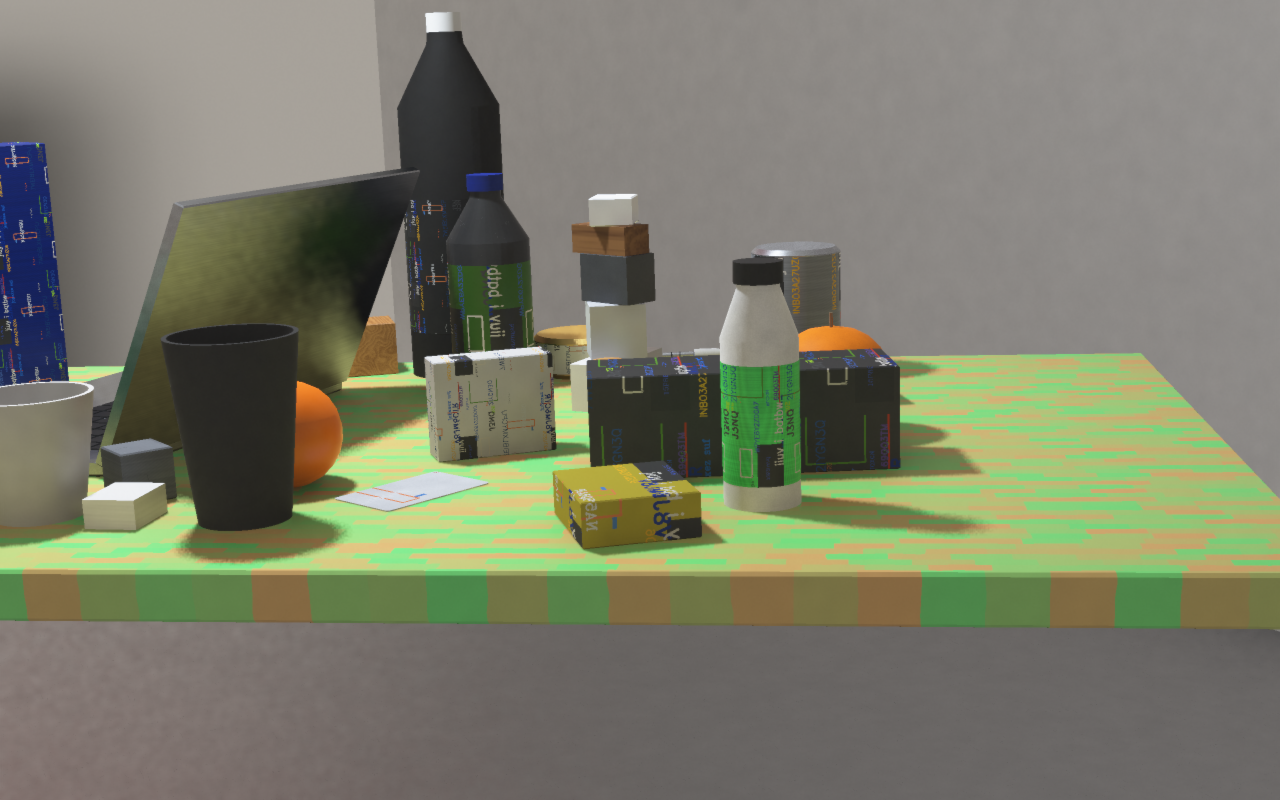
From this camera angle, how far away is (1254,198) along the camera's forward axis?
3.250m

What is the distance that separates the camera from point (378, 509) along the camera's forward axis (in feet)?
3.446

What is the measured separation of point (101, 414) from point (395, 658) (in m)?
2.118

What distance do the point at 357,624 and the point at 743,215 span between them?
1.608 m

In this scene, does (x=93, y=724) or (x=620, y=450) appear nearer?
(x=620, y=450)

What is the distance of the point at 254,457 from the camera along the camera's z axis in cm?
100.4

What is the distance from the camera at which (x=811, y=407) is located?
109.7 centimetres

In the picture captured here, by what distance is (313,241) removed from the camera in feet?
4.178

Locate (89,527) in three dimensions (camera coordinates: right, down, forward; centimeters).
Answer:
(-33.3, 7.7, 103.0)

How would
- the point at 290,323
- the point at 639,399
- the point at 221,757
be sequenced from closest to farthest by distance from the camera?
1. the point at 639,399
2. the point at 290,323
3. the point at 221,757

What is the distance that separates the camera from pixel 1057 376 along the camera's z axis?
1.394 m

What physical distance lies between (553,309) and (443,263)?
3931 mm

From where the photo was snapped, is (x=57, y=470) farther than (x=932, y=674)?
No

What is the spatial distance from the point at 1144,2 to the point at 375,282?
7.989ft

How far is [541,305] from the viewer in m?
5.436

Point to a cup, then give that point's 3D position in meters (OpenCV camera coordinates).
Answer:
(236, 420), at (-0.236, 0.012, 0.994)

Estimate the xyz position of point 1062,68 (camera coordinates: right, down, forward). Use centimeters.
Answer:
(89.0, -69.8, 358.4)

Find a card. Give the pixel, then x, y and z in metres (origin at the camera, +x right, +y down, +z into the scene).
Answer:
(411, 491), at (-0.146, 0.059, 1.090)

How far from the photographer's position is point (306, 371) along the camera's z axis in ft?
4.488
